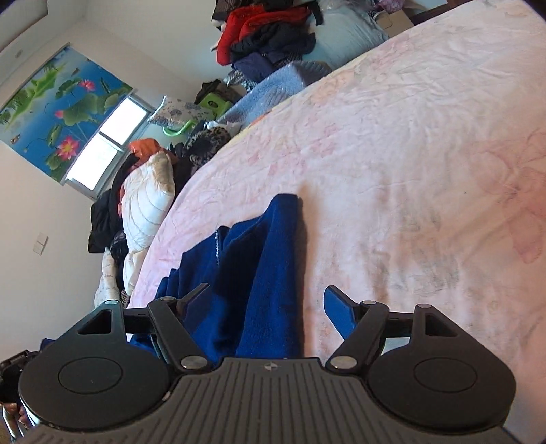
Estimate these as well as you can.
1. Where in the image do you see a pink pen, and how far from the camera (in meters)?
The camera can't see the pink pen from here.
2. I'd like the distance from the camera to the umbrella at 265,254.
I can't find the umbrella in this picture.
3. What's the camera's distance to the surface at 313,305?
The depth of the surface at 313,305 is 0.208 m.
4. Say how far the surface at 365,192 is from the sheet at 410,154.
From the surface at 365,192 to the sheet at 410,154 it is 0.057 m.
